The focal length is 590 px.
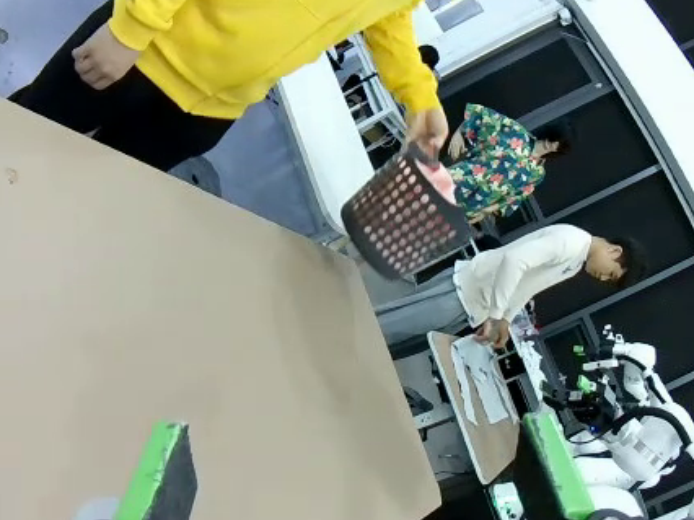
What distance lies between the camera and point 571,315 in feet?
15.28

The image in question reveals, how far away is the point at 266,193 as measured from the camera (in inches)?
118.45

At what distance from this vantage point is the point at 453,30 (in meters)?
4.84

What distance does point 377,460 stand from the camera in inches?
39.60

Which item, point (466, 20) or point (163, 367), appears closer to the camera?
point (163, 367)

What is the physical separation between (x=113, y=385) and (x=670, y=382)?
4726 millimetres

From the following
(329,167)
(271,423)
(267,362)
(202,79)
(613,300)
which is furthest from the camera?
(613,300)

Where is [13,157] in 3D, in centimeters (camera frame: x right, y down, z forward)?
(-34.8, -10.8, 54.3)

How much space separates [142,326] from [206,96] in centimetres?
48.1

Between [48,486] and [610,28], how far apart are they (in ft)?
17.92

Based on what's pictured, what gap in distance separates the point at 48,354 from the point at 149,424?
0.13 m

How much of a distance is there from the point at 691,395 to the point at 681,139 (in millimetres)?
2091

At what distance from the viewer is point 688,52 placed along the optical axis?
4.25m

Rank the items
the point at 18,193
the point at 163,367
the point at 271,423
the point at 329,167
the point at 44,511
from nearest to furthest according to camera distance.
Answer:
1. the point at 44,511
2. the point at 18,193
3. the point at 163,367
4. the point at 271,423
5. the point at 329,167

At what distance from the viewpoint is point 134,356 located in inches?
23.42

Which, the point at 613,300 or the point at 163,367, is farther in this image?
the point at 613,300

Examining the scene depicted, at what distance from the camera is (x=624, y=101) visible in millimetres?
4719

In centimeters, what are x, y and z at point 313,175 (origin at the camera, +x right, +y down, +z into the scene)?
(-8.1, -20.5, 141.8)

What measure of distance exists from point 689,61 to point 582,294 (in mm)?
2243

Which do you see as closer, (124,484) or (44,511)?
(44,511)

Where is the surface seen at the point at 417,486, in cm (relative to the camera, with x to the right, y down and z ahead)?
(14.0, 45.0, 111.1)

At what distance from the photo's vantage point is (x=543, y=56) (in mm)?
5057

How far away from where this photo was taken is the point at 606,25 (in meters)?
4.68
